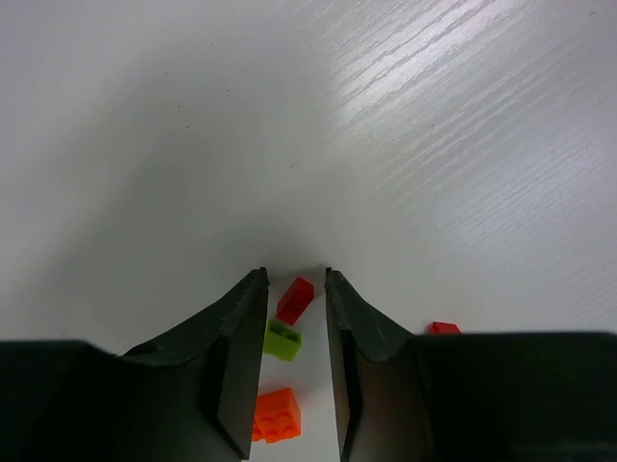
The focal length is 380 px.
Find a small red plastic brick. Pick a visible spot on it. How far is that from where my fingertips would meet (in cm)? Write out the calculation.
Where the fingertips would meet: at (295, 278), depth ≈ 14.9 cm
Small red plastic brick: at (299, 295), depth ≈ 14.7 cm
Ahead = object depth − fingertip depth = 14.7 − 14.9 = -0.2 cm
Right of the fingertips ≈ 0.2 cm
Down from the fingertips ≈ 0.7 cm
Distance = √(ahead² + right² + down²) = √((-0.2)² + 0.2² + 0.7²) = 0.8 cm
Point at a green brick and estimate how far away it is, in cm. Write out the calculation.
Position in the image: (281, 342)
Edges: (276, 356), (286, 328)
Size in the image = √((286 − 276)² + (356 − 328)²) = 30 px
Actual size ≈ 1.2 cm
Depth = focal length × actual size / size in the image = 380 × 1.2 / 30 = 15.2 cm
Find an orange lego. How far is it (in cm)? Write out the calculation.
Position in the image: (277, 411)
Edges: (276, 392), (276, 442)
Size in the image = 442 − 392 = 50 px
Actual size ≈ 2.1 cm
Depth = focal length × actual size / size in the image = 380 × 2.1 / 50 = 16.0 cm
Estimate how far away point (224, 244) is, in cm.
14.5
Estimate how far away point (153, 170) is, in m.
0.135
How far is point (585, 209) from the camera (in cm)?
14.4
